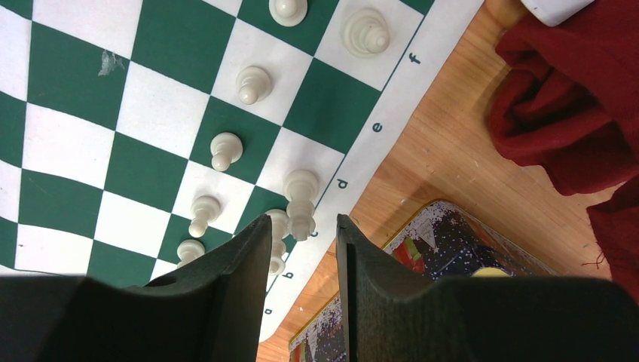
Looking down the gripper's axis, how far ahead of the tips is the board at (120, 68), in inches? Format: JSON
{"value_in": 2}
How far must you still advance to be level with the red garment at (564, 117), in inches? Format: JSON
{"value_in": 1}
Looking at the image, how far left or right of the fingertips is the red garment at (564, 117), in inches? Format: JSON Count right as positive.
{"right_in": 4}
How far should the hand move laterally to line up with the board at (120, 68), in inches? Format: JSON Count right as positive.
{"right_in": -3}
